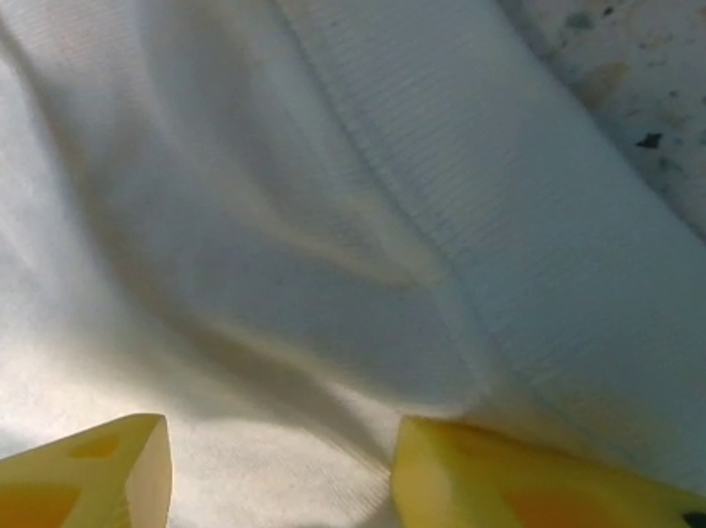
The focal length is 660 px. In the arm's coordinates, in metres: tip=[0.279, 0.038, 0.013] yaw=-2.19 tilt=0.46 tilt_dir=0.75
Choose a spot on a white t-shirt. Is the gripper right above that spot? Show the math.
White t-shirt: pixel (144, 105)
Going straight down, the gripper lands at: (302, 421)
Error right in the image ≈ -0.023 m
Error up in the image ≈ 0.046 m
Image right, in the arm's axes = (cos(yaw), sin(yaw)) = (cos(-2.19), sin(-2.19)) = (-0.580, -0.814)
Image up, in the arm's axes = (-sin(yaw), cos(yaw)) = (0.814, -0.580)
Move = error right × image right + error up × image up = -0.023 × (-0.580, -0.814) + 0.046 × (0.814, -0.580) = (0.051, -0.008) m
New position = tip + move = (0.279, 0.038) + (0.051, -0.008) = (0.330, 0.030) m
Distance to move = √(0.051² + (-0.008)²) = 0.052 m
Lined up (within 0.02 m)? 0.052 ≥ 0.02, so no
